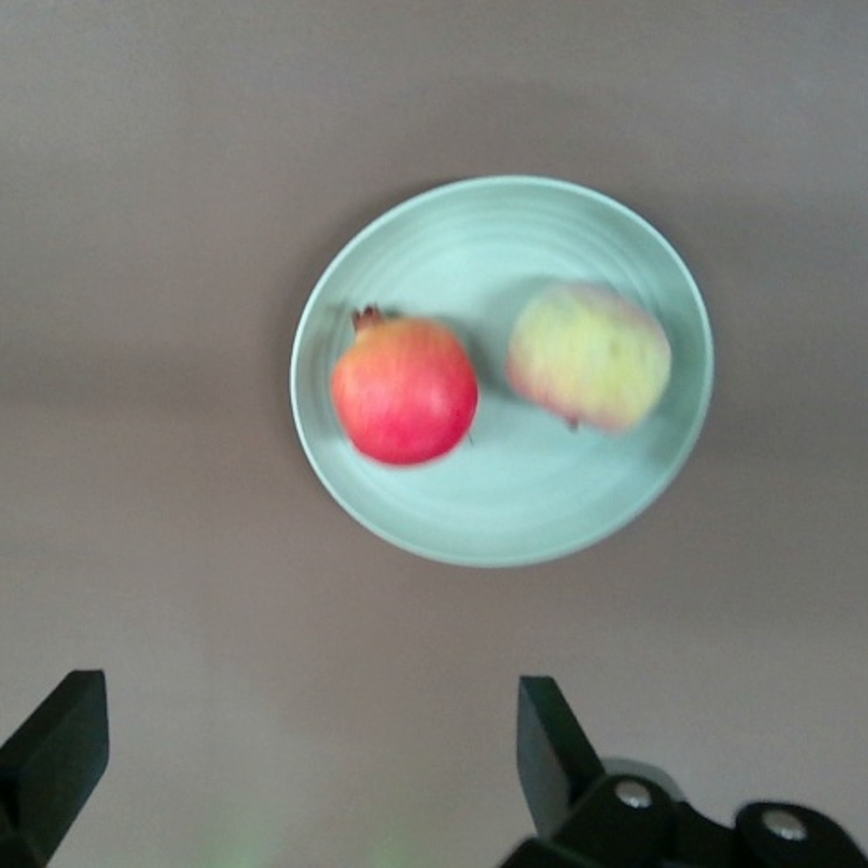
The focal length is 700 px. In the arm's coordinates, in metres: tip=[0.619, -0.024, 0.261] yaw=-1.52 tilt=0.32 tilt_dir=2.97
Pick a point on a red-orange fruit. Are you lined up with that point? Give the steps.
Red-orange fruit: at (404, 393)
Going straight down, the gripper lands at: (368, 383)
Offset right in the picture ≈ 0.018 m
Offset up in the picture ≈ -0.004 m
Picture right, in the arm's axes = (cos(yaw), sin(yaw)) = (cos(-1.52), sin(-1.52)) = (0.051, -0.999)
Picture up, in the arm's axes = (-sin(yaw), cos(yaw)) = (0.999, 0.051)
Move = offset right × picture right + offset up × picture up = 0.018 × (0.051, -0.999) + (-0.004) × (0.999, 0.051) = (-0.003, -0.018) m
New position = tip + move = (0.619, -0.024) + (-0.003, -0.018) = (0.616, -0.042) m
Distance to move = √((-0.003)² + (-0.018)²) = 0.018 m
Lined up (within 0.02 m)? 0.018 < 0.02, so yes
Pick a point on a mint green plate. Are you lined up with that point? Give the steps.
Mint green plate: at (503, 516)
Going straight down, the gripper lands at: (368, 383)
Offset right in the picture ≈ 0.081 m
Offset up in the picture ≈ -0.103 m
Picture right, in the arm's axes = (cos(yaw), sin(yaw)) = (cos(-1.52), sin(-1.52)) = (0.051, -0.999)
Picture up, in the arm's axes = (-sin(yaw), cos(yaw)) = (0.999, 0.051)
Move = offset right × picture right + offset up × picture up = 0.081 × (0.051, -0.999) + (-0.103) × (0.999, 0.051) = (-0.099, -0.086) m
New position = tip + move = (0.619, -0.024) + (-0.099, -0.086) = (0.520, -0.110) m
Distance to move = √((-0.099)² + (-0.086)²) = 0.131 m
Lined up (within 0.02 m)? 0.131 ≥ 0.02, so no
